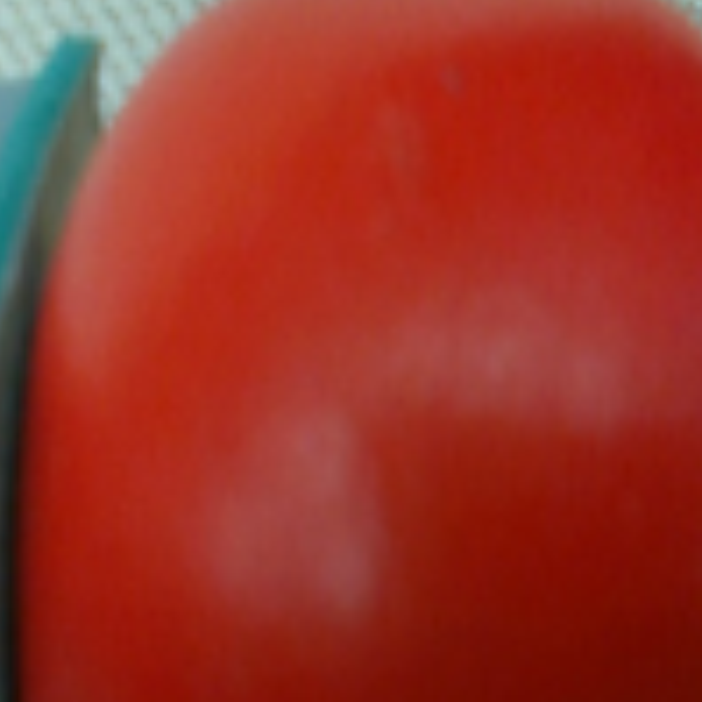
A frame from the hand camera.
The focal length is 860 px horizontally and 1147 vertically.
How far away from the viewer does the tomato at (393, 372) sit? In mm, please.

The tomato at (393, 372) sits about 47 mm away.

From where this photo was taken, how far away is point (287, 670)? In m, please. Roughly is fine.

Roughly 0.05 m.

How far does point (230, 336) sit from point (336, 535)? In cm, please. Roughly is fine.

Roughly 1 cm.

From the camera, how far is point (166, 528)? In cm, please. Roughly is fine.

Close to 5 cm.

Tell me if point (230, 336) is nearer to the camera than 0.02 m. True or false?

false

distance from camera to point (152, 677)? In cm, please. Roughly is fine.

5 cm, roughly.

